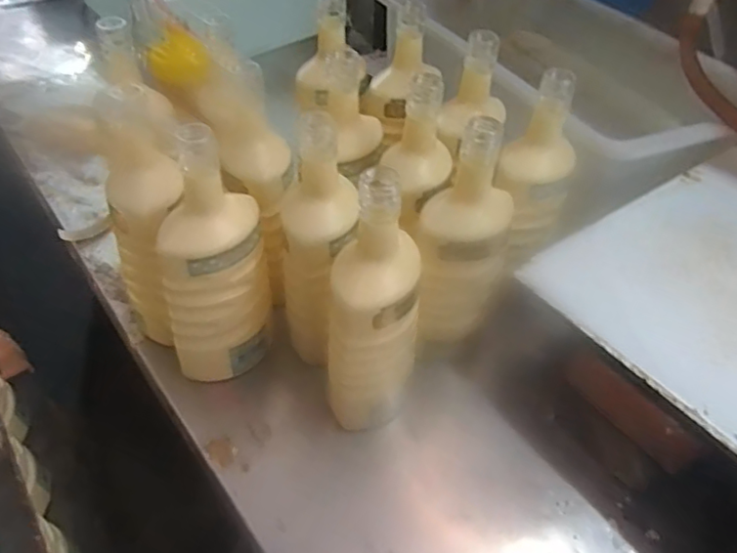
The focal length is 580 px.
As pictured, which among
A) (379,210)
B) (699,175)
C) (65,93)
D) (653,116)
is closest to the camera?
(379,210)

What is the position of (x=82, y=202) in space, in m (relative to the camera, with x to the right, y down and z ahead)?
(-0.383, -0.099, 0.783)

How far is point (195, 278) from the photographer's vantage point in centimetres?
49.2

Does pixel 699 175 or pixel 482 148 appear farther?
pixel 699 175

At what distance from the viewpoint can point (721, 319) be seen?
51.1 cm

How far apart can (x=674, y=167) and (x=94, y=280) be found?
2.234 feet

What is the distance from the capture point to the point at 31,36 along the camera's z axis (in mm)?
1230

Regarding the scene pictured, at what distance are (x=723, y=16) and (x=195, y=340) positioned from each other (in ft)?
2.77

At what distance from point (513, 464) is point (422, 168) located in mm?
289

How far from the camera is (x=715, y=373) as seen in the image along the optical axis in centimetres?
46.9

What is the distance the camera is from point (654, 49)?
2.907ft

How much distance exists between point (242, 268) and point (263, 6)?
67.8 cm

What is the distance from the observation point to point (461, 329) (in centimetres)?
58.3

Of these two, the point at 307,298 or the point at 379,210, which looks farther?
the point at 307,298

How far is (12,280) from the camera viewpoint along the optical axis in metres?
1.29

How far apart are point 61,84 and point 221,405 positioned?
0.72 meters

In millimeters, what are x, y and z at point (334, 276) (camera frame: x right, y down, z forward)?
(-26, 0, 458)

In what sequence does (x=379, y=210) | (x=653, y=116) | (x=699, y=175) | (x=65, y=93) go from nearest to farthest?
(x=379, y=210), (x=699, y=175), (x=653, y=116), (x=65, y=93)

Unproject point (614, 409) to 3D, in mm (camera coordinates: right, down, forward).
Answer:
(207, 112, 493)

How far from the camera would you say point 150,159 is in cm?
51.5

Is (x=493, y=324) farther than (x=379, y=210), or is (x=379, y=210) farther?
(x=493, y=324)

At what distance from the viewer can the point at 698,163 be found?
0.69 m

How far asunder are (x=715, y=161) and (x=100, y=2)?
1.24 m
